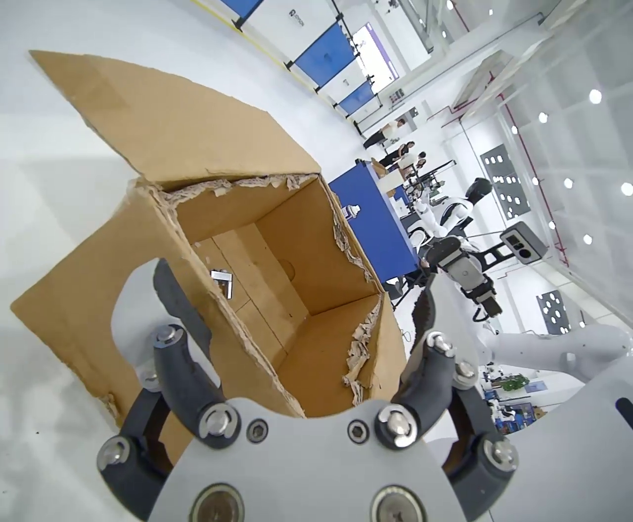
What distance separates the spot at (349, 249) from the camera?
Options: 612 mm | 359 mm | 1044 mm | 1780 mm
=> 359 mm
The spot at (135, 126) — depth?
Options: 124 mm | 68 mm
=> 124 mm
what is distance between the spot at (406, 199) and the spot at (368, 412)
Options: 2989 mm | 1518 mm
=> 2989 mm
